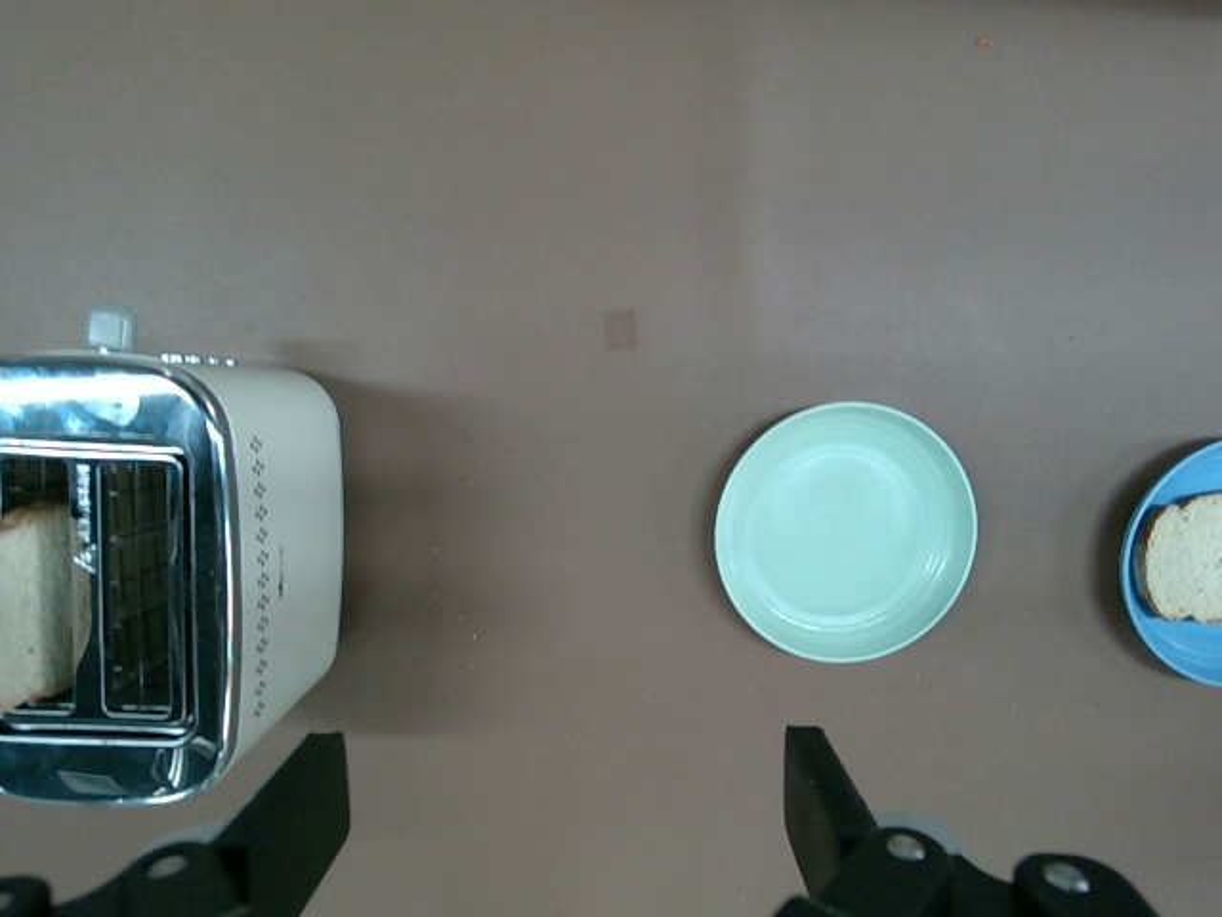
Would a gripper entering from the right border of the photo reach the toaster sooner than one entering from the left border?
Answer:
no
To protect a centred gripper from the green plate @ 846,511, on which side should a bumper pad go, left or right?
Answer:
right
